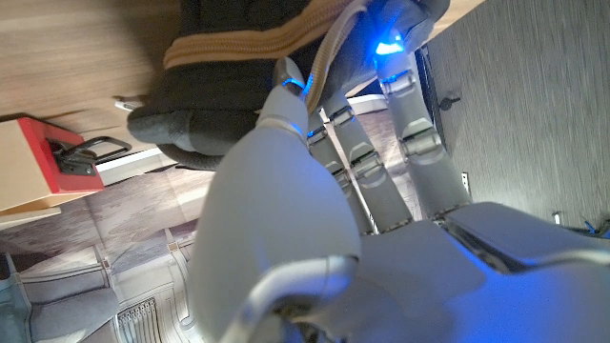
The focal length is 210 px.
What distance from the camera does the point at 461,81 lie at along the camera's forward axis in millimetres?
1561

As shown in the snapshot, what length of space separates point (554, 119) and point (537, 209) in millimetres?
525

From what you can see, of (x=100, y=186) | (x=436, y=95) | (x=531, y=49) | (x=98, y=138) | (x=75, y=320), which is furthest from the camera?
(x=436, y=95)

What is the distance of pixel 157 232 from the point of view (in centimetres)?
66.3

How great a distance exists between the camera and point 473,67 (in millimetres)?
1469

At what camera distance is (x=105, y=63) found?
0.213 m

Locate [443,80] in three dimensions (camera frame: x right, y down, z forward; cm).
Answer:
(110.0, -74.6, 169.0)

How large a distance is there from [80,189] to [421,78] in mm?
2173

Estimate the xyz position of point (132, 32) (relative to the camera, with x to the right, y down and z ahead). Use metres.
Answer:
(-0.152, -0.120, 0.186)

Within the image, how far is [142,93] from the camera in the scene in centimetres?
29.1

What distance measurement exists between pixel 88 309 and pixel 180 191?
0.387 m

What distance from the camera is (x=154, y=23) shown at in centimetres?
18.2

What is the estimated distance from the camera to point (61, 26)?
0.161 meters

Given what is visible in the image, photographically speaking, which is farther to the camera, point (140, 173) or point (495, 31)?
point (495, 31)

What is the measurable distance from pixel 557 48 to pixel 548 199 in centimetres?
78.7

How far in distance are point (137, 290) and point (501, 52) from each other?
2.126 meters

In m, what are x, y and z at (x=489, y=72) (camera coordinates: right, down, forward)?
(1.207, -0.661, 1.392)

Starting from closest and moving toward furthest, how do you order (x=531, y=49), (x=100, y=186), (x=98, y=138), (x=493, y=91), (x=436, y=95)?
(x=98, y=138) → (x=100, y=186) → (x=531, y=49) → (x=493, y=91) → (x=436, y=95)

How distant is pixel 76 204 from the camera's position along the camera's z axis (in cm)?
59.2

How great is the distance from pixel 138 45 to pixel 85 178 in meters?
0.244

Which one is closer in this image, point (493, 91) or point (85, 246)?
point (85, 246)

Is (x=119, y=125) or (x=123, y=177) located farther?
(x=123, y=177)

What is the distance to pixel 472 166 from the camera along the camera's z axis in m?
1.667
